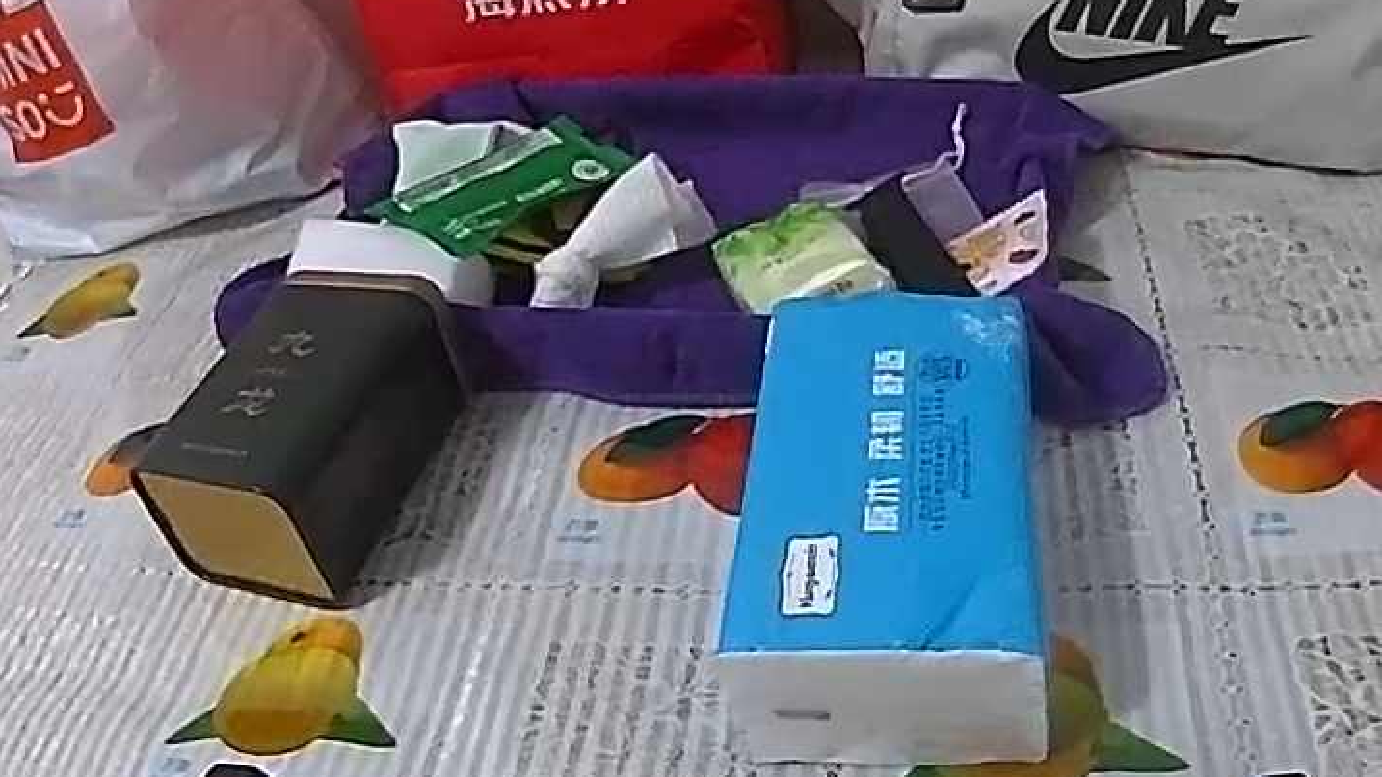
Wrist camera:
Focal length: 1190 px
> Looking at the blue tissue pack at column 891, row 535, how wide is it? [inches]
3.4in.
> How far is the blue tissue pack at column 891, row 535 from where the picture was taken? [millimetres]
328mm.
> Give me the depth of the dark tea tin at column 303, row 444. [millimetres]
388mm.
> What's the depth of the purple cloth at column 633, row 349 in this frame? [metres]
0.458m.
